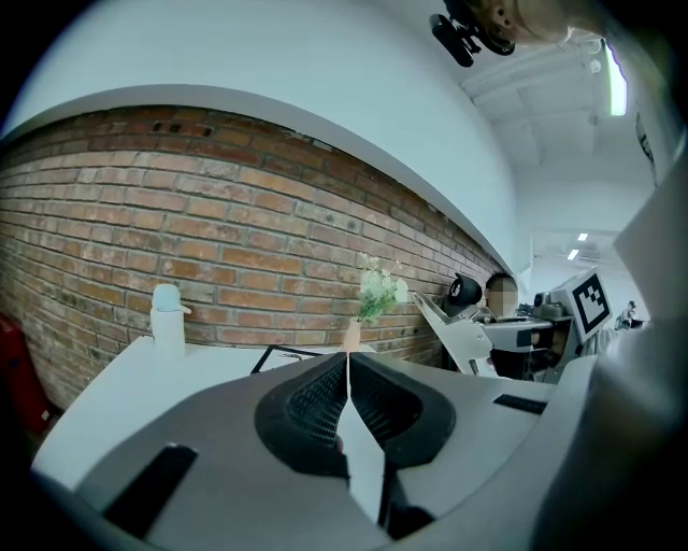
Taking the spot at pixel [443, 179] as the reference, the spot at pixel [418, 322] is farther away by twenty-three centimetres.
Of the spot at pixel [218, 246] and the spot at pixel [477, 299], the shallower in depth is the spot at pixel [218, 246].
From the lens, the spot at pixel [244, 216] is about thirty-nine centimetres away.
Taking depth into account, the spot at pixel [443, 179] and the spot at pixel [418, 322] are seventy centimetres apart.
Along the camera's viewing axis, the spot at pixel [324, 163] is forty-eight centimetres out.
The picture puts the spot at pixel [274, 197] at a depth of forty-two centimetres.
